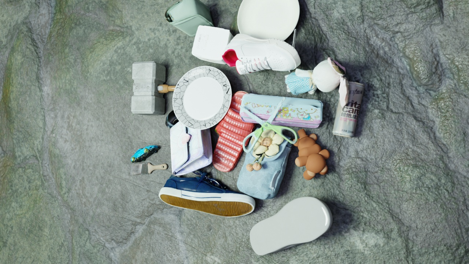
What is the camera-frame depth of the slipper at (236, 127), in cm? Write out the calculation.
Edge pixels: (247, 92), (212, 164)
True size across the line of sight ≈ 22.8 cm
Size in the image = √((247 − 212)² + (164 − 92)²) = 80 px
Focal length ≈ 340 px
Distance = focal length × true size / size in the image = 340 × 22.8 / 80 = 96.9 cm
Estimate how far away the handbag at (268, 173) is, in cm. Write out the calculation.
Edge pixels: (284, 140), (265, 199)
True size across the line of sight ≈ 16.8 cm
Size in the image = √((284 − 265)² + (199 − 140)²) = 62 px
Distance = focal length × true size / size in the image = 340 × 16.8 / 62 = 92.1 cm
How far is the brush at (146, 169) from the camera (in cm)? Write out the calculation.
Edge pixels: (130, 169), (168, 167)
True size across the line of sight ≈ 12.5 cm
Size in the image = √((168 − 130)² + (169 − 167)²) = 38 px
Distance = focal length × true size / size in the image = 340 × 12.5 / 38 = 111.8 cm
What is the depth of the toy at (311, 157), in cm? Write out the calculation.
Edge pixels: (304, 129), (304, 178)
True size across the line of sight ≈ 12.8 cm
Size in the image = 178 − 129 = 49 px
Distance = focal length × true size / size in the image = 340 × 12.8 / 49 = 88.8 cm
